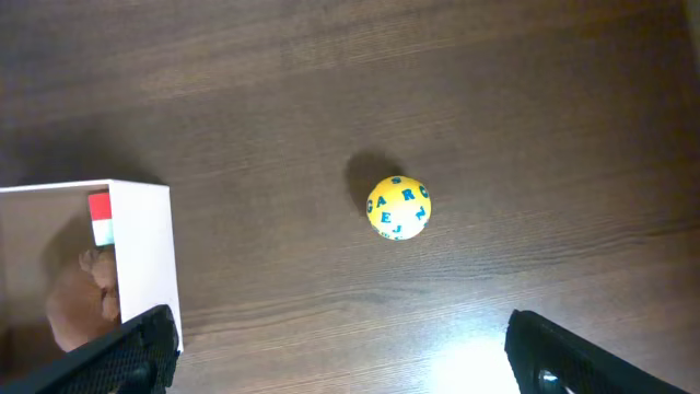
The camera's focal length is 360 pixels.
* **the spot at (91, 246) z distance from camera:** 15.4 in
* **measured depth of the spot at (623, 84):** 16.6 in
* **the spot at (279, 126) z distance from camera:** 16.0 in
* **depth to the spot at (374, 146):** 16.1 in
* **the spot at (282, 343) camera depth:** 15.6 in
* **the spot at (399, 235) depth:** 13.9 in
